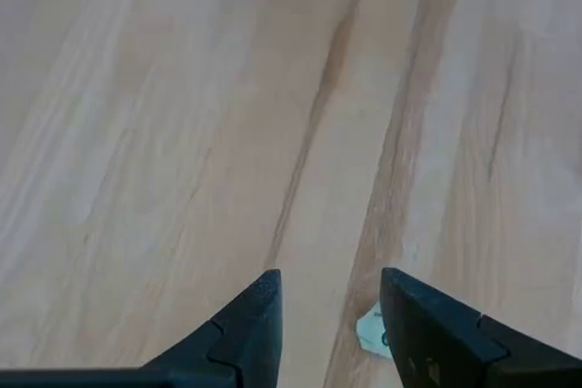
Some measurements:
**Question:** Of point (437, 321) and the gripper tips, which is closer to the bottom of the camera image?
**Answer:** point (437, 321)

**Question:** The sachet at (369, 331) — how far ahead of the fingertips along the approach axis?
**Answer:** 8.4 centimetres

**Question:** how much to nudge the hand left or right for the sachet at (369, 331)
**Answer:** 3.2 centimetres to the right

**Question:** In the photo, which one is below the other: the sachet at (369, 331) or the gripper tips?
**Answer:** the sachet at (369, 331)

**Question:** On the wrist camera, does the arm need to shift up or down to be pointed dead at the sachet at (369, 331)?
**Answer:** down

